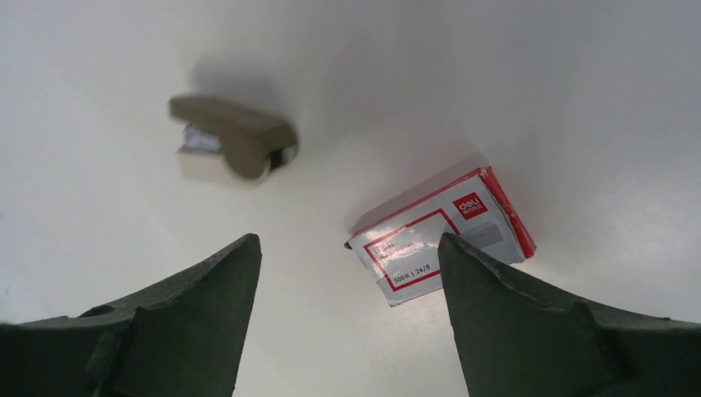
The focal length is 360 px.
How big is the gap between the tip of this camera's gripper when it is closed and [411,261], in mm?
30

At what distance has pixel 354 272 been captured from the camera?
0.185 m

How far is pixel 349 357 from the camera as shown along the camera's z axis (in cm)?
20.9

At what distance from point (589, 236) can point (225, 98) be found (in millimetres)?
176

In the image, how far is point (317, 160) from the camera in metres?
0.172

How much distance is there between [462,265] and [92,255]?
0.328m

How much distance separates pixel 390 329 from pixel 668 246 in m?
0.123

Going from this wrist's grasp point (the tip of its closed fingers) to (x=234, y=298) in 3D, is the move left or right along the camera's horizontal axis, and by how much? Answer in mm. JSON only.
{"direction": "left", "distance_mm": 36}

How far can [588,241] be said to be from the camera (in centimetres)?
13.1

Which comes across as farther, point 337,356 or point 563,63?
point 337,356

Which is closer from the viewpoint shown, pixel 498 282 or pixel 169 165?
pixel 498 282

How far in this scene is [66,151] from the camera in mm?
269

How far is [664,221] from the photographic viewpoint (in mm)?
119

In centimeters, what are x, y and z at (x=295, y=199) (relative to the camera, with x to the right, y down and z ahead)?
(-3.0, 0.0, 18.6)

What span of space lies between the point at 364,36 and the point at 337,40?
1.2cm

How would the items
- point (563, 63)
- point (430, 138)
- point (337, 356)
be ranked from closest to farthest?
point (563, 63)
point (430, 138)
point (337, 356)

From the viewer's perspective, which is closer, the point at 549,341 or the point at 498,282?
the point at 549,341

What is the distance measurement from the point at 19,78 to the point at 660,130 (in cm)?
38.5

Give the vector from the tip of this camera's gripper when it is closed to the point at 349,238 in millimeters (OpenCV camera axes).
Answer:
(0, 3, 29)

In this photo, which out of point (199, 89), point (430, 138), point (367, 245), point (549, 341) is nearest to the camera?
point (549, 341)

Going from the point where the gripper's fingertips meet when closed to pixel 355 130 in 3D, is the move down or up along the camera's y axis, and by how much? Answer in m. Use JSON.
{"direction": "up", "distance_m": 0.047}

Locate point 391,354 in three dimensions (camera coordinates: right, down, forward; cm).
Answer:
(2.1, 8.5, 19.4)

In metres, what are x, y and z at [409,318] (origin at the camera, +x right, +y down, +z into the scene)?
(0.028, 0.060, 0.180)

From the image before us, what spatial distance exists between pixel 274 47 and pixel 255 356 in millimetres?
203

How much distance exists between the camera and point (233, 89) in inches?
7.06

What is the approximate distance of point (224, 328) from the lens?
0.105 metres

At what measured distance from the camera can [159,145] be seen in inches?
8.61
